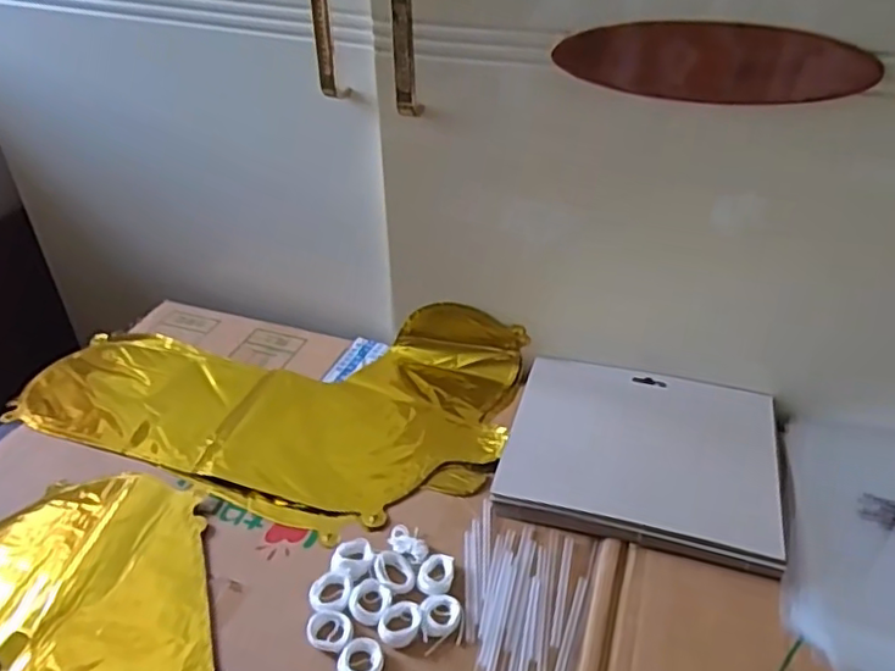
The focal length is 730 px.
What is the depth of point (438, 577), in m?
0.467
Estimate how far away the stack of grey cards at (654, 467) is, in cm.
54.2
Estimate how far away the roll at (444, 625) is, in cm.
44.2
